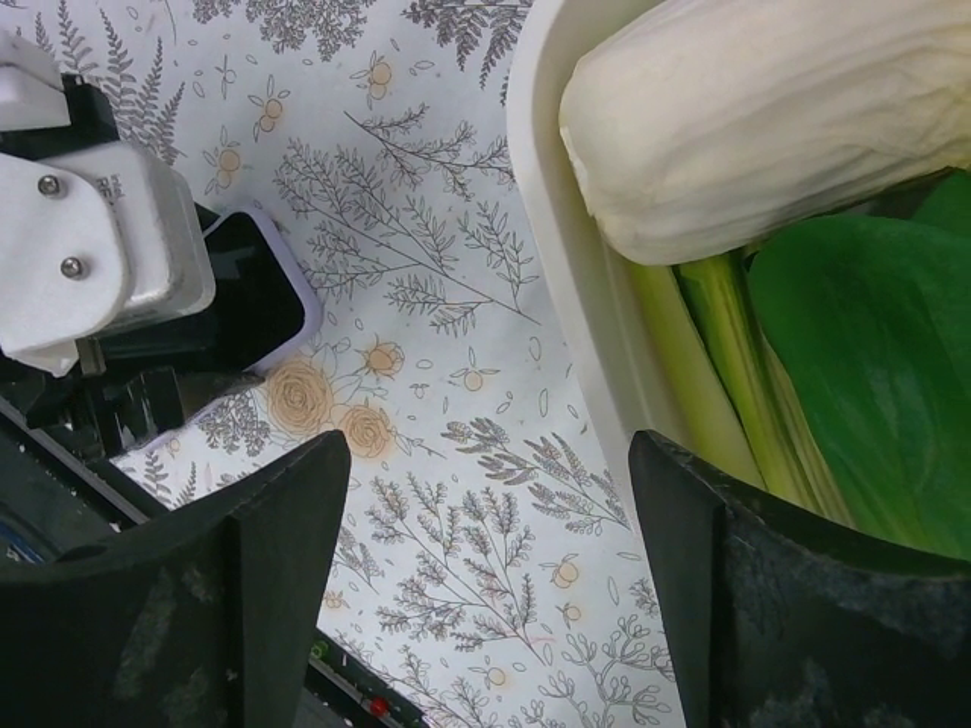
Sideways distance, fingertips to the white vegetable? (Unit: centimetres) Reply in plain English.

6.1 centimetres to the right or so.

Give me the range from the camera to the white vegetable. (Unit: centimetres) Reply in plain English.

Roughly 14.9 centimetres from the viewpoint.

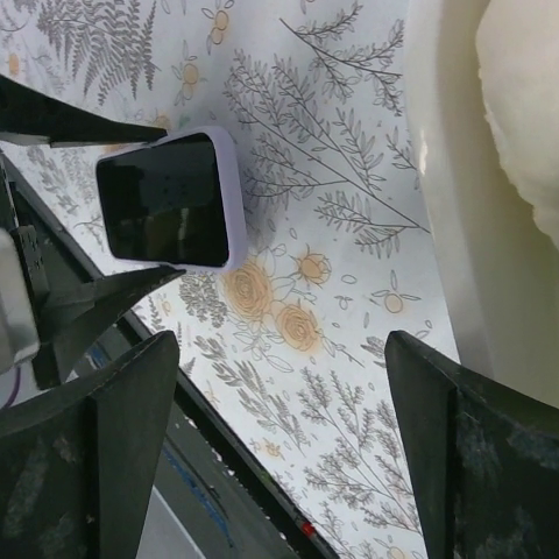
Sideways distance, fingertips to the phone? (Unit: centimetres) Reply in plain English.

6.3 centimetres to the left or so.

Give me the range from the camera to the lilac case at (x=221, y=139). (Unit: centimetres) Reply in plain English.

Roughly 22.6 centimetres from the viewpoint.

